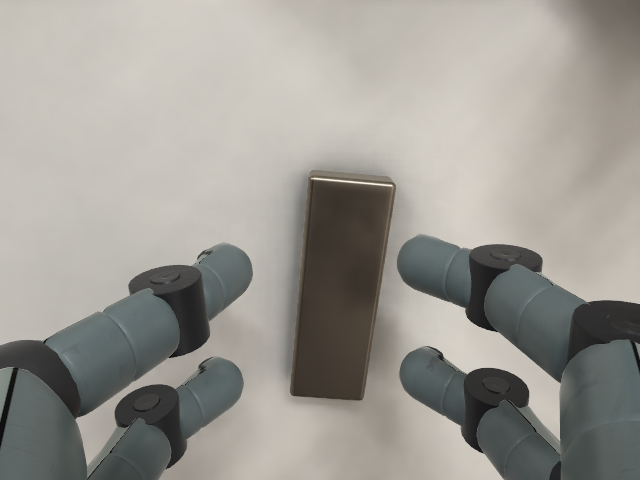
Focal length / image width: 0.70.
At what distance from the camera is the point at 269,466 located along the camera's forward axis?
0.21 m

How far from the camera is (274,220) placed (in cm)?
16.7

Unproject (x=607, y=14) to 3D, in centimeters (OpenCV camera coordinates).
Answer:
(9.2, -7.2, 14.4)

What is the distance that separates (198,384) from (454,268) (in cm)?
7.7

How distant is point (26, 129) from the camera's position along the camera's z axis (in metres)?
0.15

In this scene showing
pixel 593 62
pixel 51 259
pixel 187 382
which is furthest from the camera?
pixel 51 259

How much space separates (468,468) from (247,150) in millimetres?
173

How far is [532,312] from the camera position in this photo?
0.287 ft

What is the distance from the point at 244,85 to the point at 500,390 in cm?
12.0

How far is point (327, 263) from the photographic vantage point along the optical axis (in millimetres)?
160

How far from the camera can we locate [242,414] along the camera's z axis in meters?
0.20

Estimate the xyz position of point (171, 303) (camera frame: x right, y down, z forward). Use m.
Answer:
(-0.032, 0.014, 0.097)

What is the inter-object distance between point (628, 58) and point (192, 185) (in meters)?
0.15

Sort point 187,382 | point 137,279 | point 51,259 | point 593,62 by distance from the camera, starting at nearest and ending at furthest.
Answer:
point 137,279, point 187,382, point 593,62, point 51,259

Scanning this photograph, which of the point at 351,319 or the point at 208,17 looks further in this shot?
the point at 351,319

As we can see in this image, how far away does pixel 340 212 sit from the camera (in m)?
0.15

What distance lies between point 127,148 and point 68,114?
22 mm

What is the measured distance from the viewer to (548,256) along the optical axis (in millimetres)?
173

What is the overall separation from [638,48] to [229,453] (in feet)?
0.73

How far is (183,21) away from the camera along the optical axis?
0.14 metres

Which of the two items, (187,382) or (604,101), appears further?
(604,101)

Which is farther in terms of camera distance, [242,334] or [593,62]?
[242,334]

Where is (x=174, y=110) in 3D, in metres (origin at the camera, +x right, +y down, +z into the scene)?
(-0.049, -0.044, 0.153)
